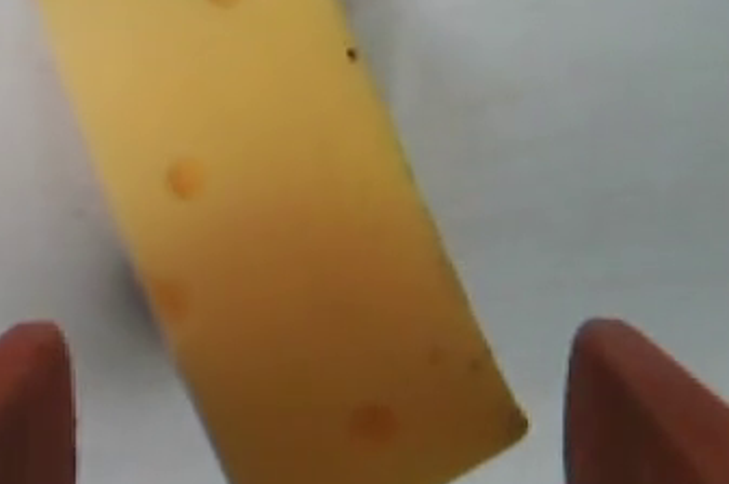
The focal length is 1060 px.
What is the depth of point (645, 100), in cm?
16.4
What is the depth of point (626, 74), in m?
0.161
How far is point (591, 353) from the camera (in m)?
0.109
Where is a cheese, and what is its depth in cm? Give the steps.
Location: (347, 387)
Endpoints: (142, 277), (405, 160)
Apparent size = √((405 - 142)² + (277 - 160)²) = 288 px
True size ≈ 2.9 cm
Distance = focal length × true size / apparent size = 1060 × 2.9 / 288 = 10.7 cm
